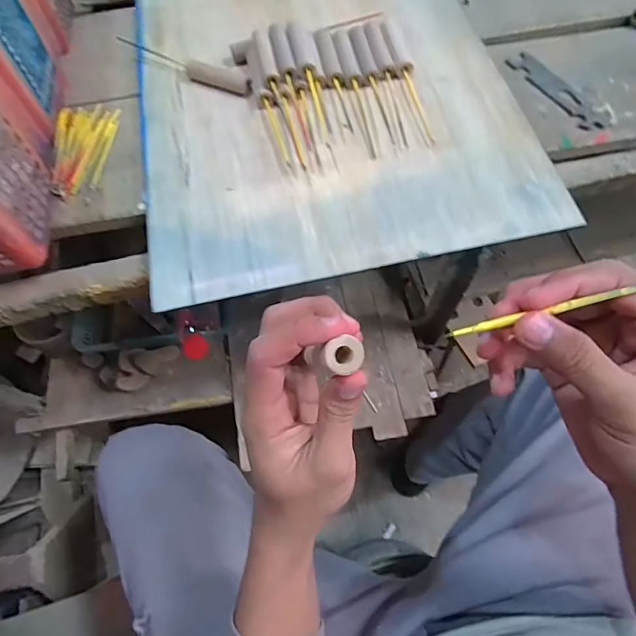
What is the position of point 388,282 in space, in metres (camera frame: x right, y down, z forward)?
(0.124, -0.063, 0.766)

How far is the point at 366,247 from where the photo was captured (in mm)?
400

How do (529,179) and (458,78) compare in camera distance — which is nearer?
(529,179)

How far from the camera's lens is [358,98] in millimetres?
472

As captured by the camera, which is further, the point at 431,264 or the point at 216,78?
the point at 431,264

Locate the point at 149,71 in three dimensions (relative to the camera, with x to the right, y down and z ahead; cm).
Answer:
(-20.1, -29.3, 51.5)

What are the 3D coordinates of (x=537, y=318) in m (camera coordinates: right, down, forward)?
(0.095, 0.000, 0.187)

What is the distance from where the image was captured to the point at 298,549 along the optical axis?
0.814 ft

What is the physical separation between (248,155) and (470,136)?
22.9 centimetres

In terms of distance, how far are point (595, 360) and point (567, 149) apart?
0.362 m

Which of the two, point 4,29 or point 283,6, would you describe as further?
point 283,6

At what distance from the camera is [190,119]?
0.480 metres

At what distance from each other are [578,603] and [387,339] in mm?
419

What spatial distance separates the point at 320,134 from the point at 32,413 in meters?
0.586

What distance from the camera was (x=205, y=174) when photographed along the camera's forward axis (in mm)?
444

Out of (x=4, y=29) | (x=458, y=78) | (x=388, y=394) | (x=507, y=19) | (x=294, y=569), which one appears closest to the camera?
(x=294, y=569)

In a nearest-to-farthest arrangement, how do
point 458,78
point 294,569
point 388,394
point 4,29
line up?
point 294,569 → point 4,29 → point 458,78 → point 388,394

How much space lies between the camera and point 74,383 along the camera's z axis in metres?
0.683

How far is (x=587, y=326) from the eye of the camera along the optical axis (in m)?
0.219

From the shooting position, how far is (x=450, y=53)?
19.46 inches

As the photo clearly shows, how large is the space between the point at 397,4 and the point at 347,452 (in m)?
0.575

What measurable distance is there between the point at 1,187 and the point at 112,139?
0.149m

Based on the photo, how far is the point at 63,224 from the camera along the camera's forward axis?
1.426ft
